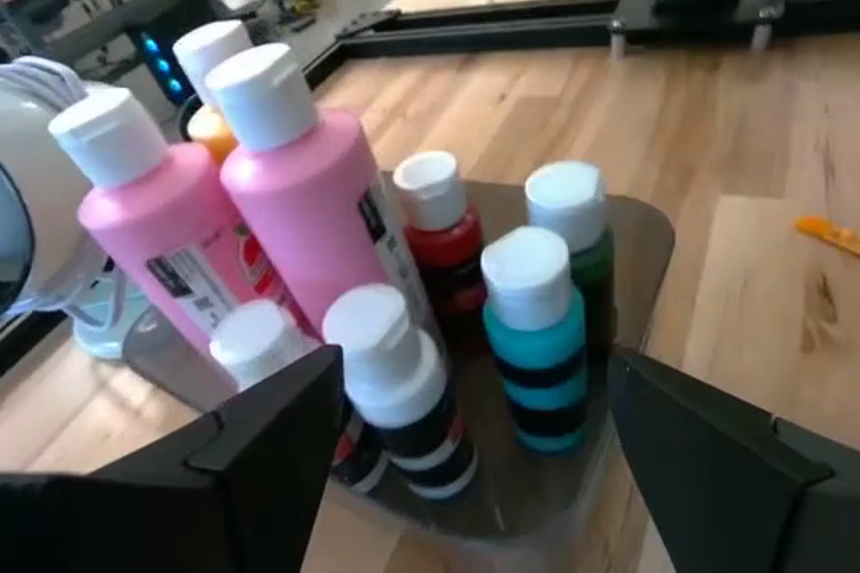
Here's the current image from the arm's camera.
In the frame, the white cap at (525, 260) relative to the pink bottle at (302, 182) is on the right.
To reach the pink bottle at (302, 182), the small blue bottle at (535, 327) would have to move horizontally in the image, toward the left.
In image terms, the vertical direction the small blue bottle at (535, 327) must move to reach the pink bottle at (302, 182) is up.
